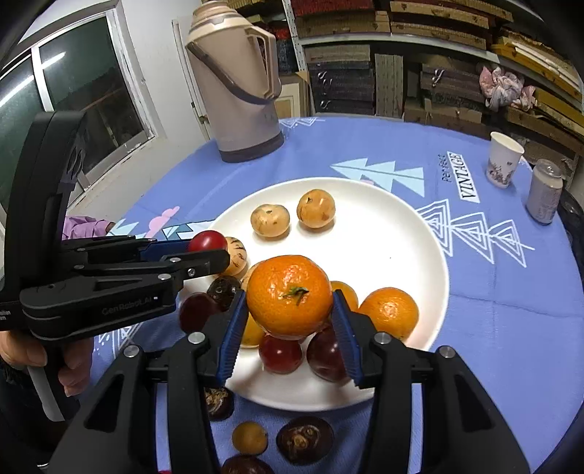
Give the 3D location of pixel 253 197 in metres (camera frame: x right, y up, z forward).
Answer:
(-0.045, 0.055, 0.282)

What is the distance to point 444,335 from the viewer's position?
0.493ft

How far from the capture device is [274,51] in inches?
12.34

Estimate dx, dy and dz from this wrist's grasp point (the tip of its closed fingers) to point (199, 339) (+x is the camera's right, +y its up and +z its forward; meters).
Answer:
(-0.034, 0.000, -0.057)

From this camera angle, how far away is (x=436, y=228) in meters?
0.232

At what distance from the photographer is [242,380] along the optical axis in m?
0.145

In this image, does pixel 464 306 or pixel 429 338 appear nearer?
pixel 429 338

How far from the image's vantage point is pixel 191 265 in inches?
5.16

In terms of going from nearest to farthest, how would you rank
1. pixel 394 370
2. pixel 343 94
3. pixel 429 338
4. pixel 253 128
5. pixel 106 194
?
pixel 394 370, pixel 429 338, pixel 253 128, pixel 106 194, pixel 343 94

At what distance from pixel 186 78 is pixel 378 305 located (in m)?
1.645

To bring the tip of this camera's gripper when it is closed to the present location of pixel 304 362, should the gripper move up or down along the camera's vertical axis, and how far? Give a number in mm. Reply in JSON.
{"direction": "down", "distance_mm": 61}

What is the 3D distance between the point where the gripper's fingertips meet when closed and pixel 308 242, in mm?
127

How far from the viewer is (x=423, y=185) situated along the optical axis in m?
0.292

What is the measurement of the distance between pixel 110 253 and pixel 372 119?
0.611m

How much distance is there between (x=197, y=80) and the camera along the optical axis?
352 millimetres

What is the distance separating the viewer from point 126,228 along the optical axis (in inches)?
14.54

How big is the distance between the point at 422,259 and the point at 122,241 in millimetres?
264

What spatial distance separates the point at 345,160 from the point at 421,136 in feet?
0.737

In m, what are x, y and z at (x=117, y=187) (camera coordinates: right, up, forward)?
(-0.991, 0.305, 0.994)

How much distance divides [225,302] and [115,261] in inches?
3.95

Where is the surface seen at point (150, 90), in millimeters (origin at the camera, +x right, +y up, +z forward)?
(-839, 909, 935)

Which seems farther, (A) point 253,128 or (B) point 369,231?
(A) point 253,128

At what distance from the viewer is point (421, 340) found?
0.132 m

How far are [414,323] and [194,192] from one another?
416mm

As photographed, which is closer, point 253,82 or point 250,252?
point 250,252

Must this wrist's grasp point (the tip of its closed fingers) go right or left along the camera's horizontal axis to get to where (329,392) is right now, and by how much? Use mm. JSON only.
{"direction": "right", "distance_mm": 27}

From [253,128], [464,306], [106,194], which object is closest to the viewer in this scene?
[464,306]
